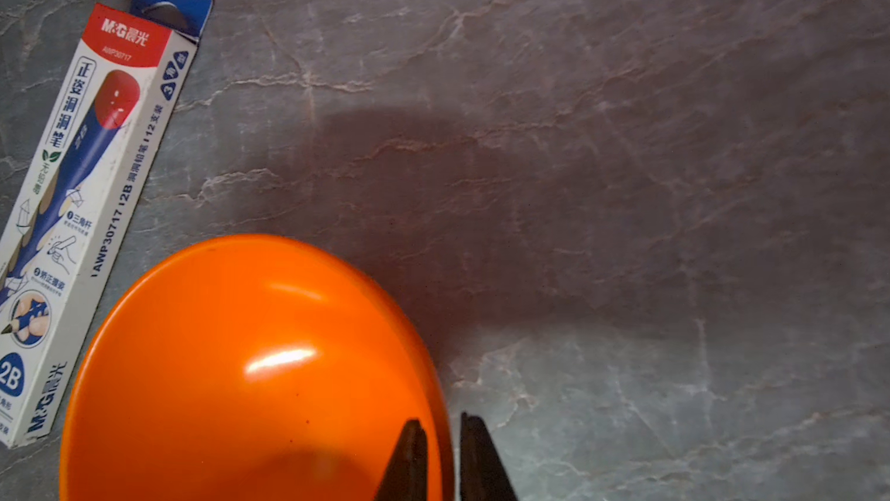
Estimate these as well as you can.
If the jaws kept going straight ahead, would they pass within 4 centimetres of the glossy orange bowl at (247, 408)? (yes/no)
No.
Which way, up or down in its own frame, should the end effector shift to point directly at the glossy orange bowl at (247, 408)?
Down.
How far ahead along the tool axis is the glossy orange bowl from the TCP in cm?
3 centimetres.
